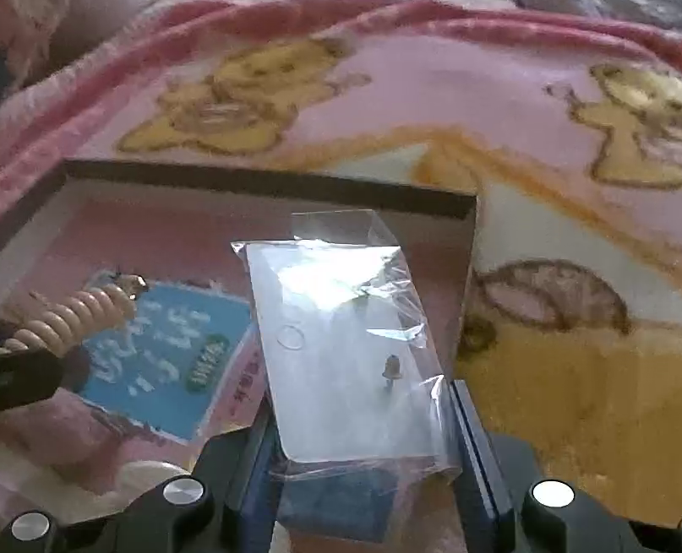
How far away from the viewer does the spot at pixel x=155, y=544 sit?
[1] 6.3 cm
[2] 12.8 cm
1

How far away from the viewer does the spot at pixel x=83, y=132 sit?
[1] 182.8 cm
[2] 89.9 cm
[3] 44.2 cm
3

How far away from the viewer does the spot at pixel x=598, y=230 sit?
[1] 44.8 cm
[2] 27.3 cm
2

